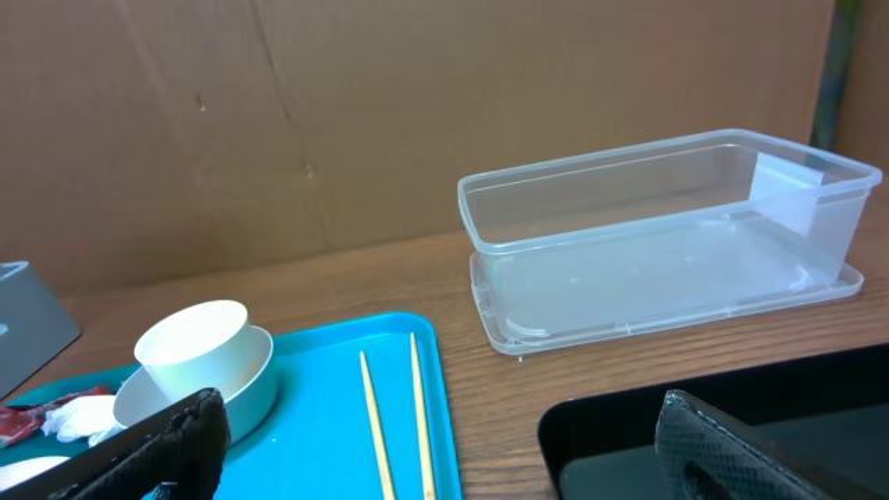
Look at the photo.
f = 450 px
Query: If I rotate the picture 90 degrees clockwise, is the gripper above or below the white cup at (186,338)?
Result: below
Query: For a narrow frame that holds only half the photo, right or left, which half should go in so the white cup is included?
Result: left
